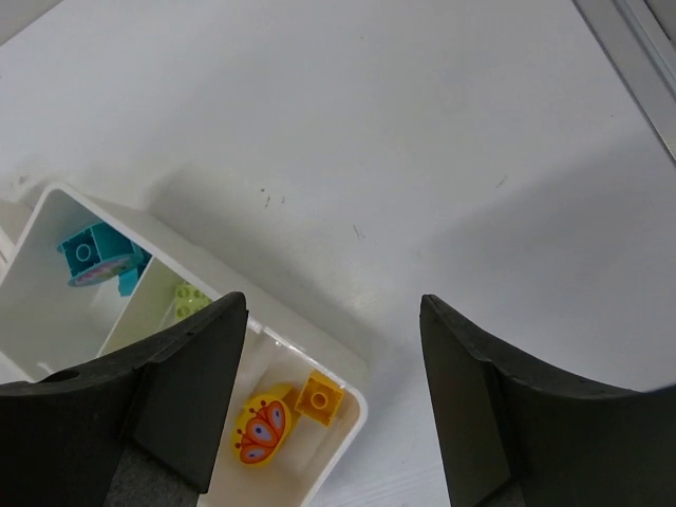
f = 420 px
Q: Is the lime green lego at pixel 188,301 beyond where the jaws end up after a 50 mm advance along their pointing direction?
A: Yes
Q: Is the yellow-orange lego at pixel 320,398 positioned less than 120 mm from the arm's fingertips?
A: No
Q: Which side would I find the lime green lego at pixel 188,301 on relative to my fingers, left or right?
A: left
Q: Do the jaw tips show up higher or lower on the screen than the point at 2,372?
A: Higher
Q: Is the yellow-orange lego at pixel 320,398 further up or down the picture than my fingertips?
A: Down
